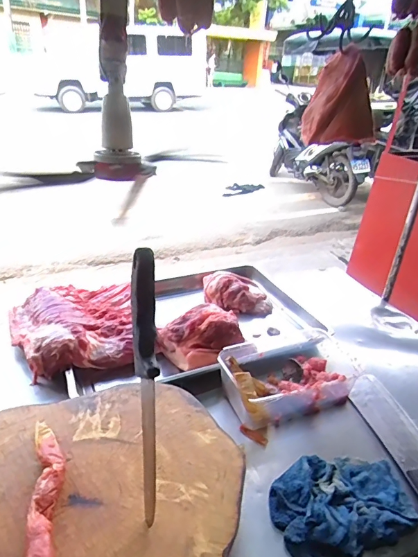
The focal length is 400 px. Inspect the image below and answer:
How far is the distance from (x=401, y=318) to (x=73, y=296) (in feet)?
2.82

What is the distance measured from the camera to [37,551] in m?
0.40

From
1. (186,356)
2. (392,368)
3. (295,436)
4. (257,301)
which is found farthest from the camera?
(257,301)

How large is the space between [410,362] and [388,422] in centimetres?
23.3

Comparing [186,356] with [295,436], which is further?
[186,356]

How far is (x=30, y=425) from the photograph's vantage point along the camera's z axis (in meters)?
0.57

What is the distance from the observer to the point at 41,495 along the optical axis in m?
0.46

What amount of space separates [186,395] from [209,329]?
0.665 feet

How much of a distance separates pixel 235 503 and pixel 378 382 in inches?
18.52

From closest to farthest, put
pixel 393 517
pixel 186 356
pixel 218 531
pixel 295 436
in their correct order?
1. pixel 218 531
2. pixel 393 517
3. pixel 295 436
4. pixel 186 356

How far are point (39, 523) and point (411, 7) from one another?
1.04 m

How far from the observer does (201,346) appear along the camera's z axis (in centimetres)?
82.7

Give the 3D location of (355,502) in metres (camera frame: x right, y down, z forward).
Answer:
(0.213, 0.327, 0.578)

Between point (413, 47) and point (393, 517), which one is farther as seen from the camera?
point (413, 47)

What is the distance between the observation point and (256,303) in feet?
3.42

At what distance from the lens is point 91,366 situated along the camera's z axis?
2.616 feet

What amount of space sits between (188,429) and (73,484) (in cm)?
17.0

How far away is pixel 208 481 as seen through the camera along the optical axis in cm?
51.4

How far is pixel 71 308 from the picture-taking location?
0.88 metres

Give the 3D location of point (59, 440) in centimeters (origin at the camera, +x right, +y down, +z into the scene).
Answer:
(-20.8, 22.7, 55.2)

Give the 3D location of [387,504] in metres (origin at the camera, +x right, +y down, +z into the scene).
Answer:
(0.266, 0.337, 0.592)

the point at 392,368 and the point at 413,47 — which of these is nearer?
the point at 413,47

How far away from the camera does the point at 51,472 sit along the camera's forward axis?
1.585ft
